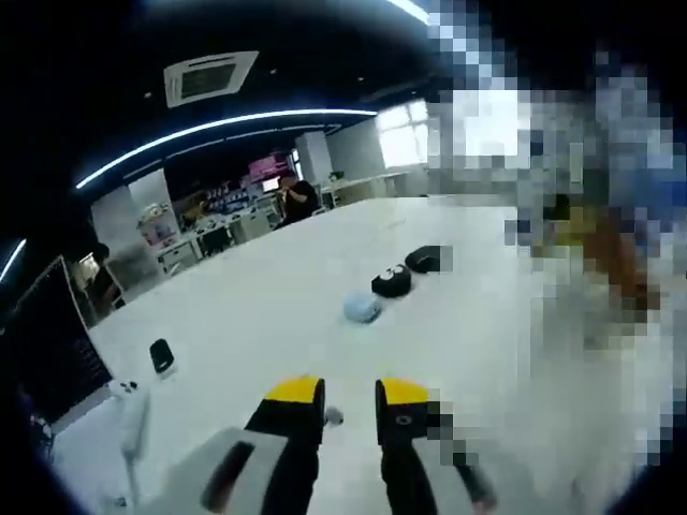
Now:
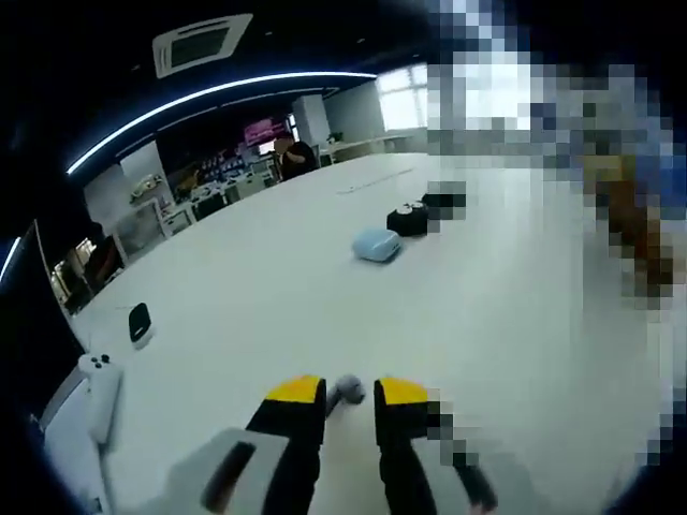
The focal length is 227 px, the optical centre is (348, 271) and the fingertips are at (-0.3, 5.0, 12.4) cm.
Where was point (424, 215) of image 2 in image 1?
[405, 278]
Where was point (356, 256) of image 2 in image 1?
[345, 317]
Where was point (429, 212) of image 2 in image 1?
[412, 275]
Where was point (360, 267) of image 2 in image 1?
[349, 326]
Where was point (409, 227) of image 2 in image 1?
[391, 290]
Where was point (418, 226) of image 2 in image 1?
[399, 289]
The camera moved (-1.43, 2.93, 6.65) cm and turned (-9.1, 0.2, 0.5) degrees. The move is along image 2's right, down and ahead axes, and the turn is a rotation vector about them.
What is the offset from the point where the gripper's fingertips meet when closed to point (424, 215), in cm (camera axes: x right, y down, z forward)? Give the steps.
In image 1: (405, 278)
Lens distortion: too large to triangulate
Estimated depth ≈ 27.6 cm
Right of the camera ≈ 9.9 cm
Down from the camera ≈ -7.4 cm
From the fingertips = (right, down, depth) - fingertips = (9.9, -7.4, 27.6) - (-0.3, 5.0, 12.4) = (10.2, -12.4, 15.2) cm
Between the fingers? no
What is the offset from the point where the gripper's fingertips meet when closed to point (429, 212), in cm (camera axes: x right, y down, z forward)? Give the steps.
In image 1: (412, 275)
Lens distortion: too large to triangulate
Estimated depth ≈ 28.2 cm
Right of the camera ≈ 10.9 cm
Down from the camera ≈ -7.9 cm
From the fingertips = (right, down, depth) - fingertips = (10.9, -7.9, 28.2) - (-0.3, 5.0, 12.4) = (11.2, -12.9, 15.8) cm
Between the fingers? no
